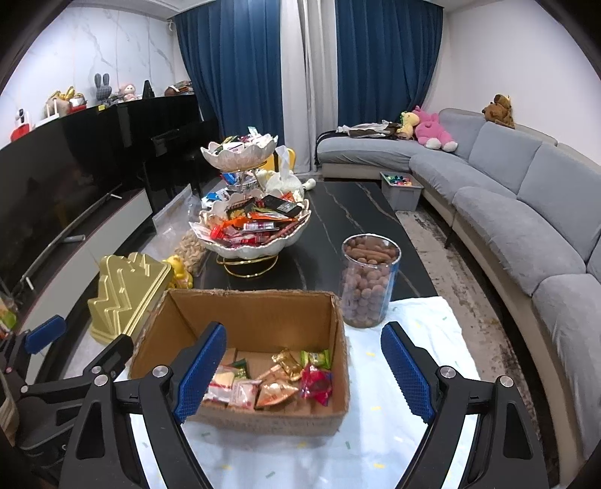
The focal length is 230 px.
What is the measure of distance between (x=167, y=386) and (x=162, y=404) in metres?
0.01

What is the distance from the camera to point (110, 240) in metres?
1.04

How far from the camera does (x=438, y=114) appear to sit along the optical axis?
192.5 cm

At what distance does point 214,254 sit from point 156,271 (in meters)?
0.24

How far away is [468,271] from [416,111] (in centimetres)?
191.5

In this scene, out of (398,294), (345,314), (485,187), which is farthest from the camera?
(485,187)

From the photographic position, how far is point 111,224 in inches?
41.00

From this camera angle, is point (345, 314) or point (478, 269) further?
point (478, 269)

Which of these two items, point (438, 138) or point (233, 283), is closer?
point (233, 283)

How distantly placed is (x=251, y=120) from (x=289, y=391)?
250.8 centimetres

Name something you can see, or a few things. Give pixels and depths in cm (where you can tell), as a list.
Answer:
- tabletop [413,327]: 38.3 cm
- cardboard box [259,312]: 29.6 cm
- tiered bowl [255,241]

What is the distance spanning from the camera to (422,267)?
527 mm

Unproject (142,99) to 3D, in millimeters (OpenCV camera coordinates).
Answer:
(-1312, -1295, 1198)

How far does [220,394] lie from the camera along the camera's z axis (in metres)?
0.28

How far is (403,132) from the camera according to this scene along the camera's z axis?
1.90 meters

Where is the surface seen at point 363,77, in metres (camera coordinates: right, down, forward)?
(0.637, -1.928, 1.854)

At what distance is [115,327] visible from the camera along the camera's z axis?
0.875 feet

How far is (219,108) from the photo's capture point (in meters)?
2.04
